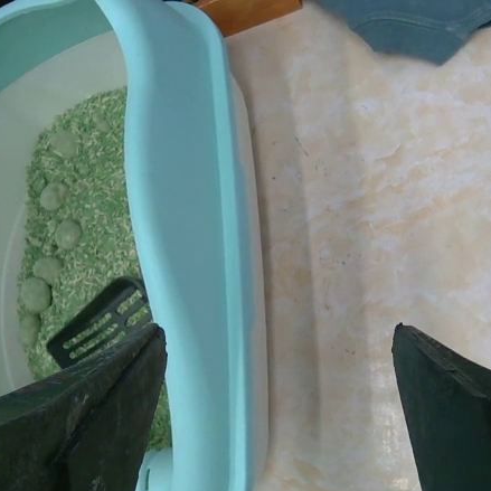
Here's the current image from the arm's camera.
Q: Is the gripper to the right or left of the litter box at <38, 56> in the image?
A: right
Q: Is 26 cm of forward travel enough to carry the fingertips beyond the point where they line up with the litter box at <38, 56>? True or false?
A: false
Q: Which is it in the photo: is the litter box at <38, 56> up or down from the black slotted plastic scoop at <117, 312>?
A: up
